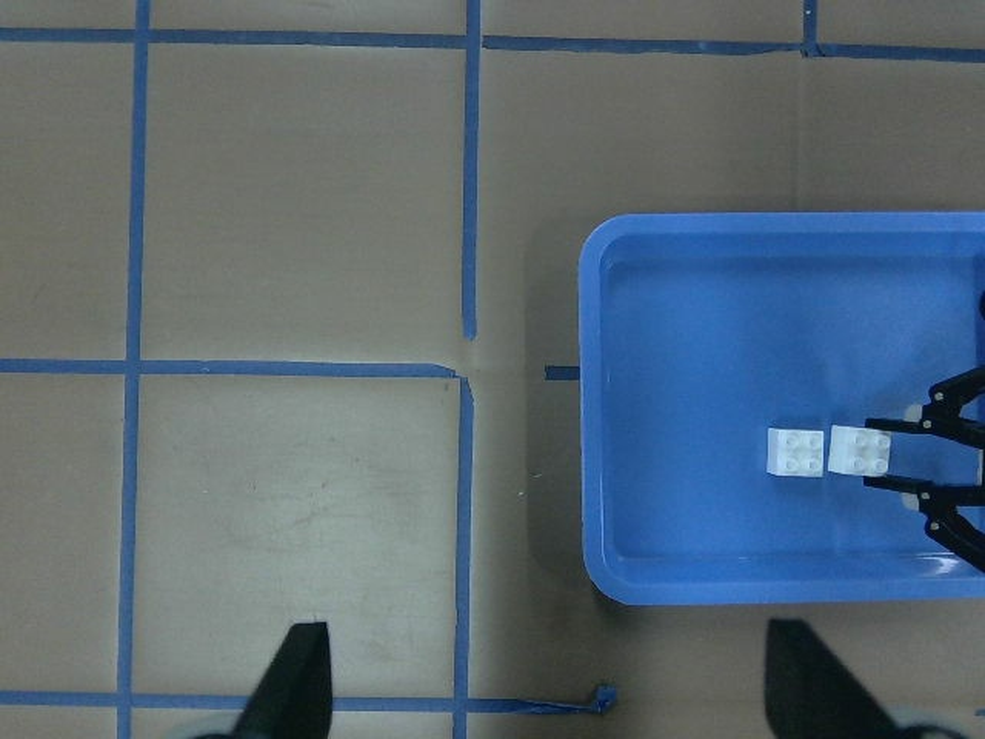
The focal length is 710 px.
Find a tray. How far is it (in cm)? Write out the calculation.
Position in the image: (693, 510)
Edges: (781, 215), (784, 603)
Apparent span = sqrt((784 - 781)**2 + (603 - 215)**2) = 388 px
Physical span ~ 26.6 cm
Depth = focal length * physical span / apparent span = 710 * 26.6 / 388 = 48.7 cm
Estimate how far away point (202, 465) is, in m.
0.522
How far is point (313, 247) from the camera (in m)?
0.525
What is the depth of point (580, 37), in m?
0.529
